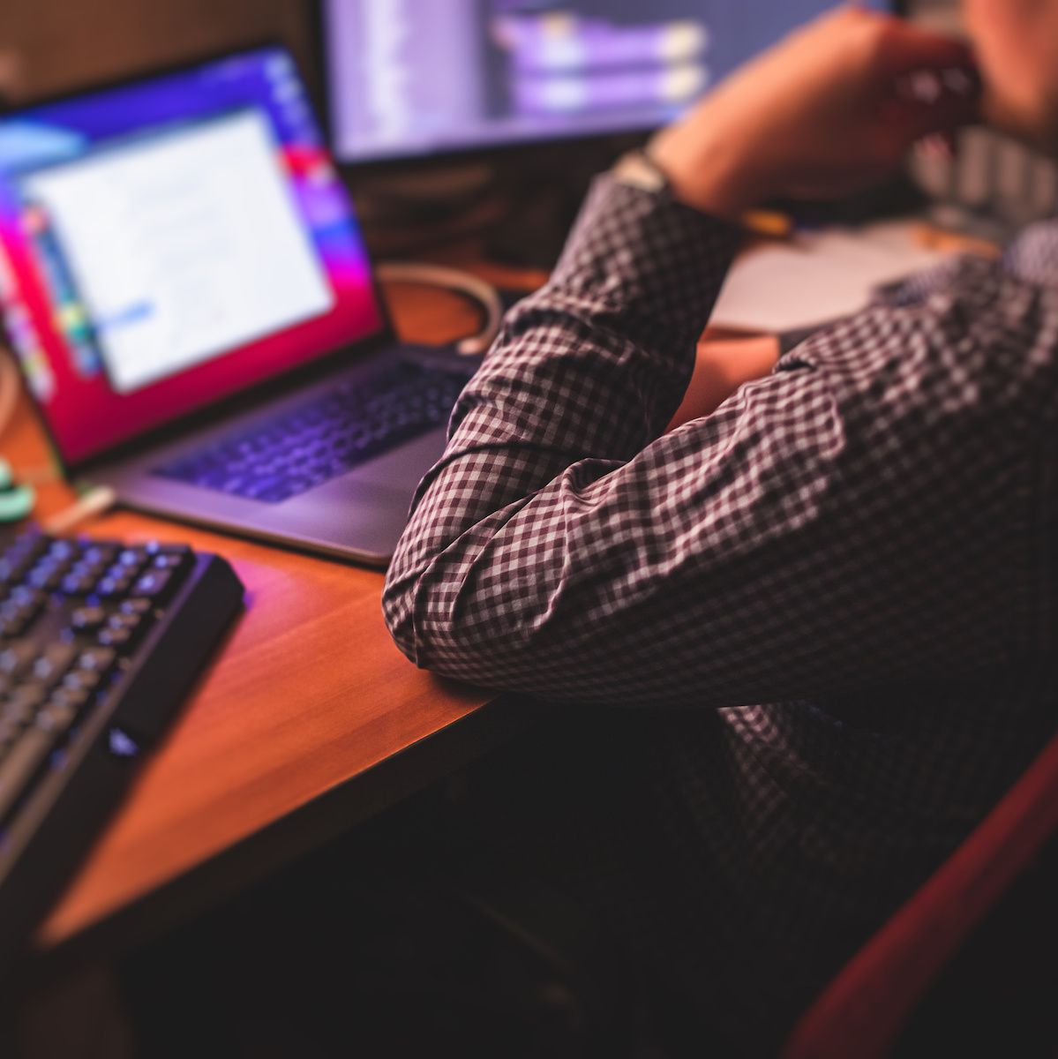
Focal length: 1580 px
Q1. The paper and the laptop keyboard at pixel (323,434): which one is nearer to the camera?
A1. the laptop keyboard

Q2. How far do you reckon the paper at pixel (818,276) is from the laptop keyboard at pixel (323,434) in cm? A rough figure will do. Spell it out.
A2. forty-seven centimetres

